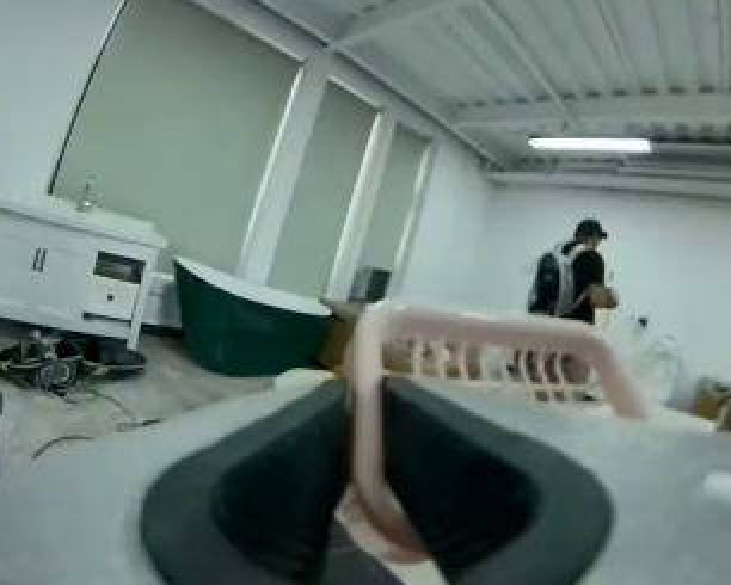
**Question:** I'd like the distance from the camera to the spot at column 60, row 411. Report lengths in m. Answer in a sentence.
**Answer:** The spot at column 60, row 411 sits about 1.33 m away.

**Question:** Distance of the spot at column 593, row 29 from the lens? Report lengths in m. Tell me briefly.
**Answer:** Approximately 1.74 m.

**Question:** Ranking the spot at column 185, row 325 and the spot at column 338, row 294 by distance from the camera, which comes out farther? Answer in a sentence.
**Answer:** The more distant is the spot at column 338, row 294.

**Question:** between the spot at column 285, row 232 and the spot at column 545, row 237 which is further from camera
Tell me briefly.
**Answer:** The spot at column 545, row 237, by depth.

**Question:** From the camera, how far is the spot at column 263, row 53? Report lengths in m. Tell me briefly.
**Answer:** 2.45 m.

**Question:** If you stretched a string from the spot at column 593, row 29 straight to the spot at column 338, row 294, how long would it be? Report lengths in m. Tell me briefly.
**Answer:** Looks like 3.06 m.

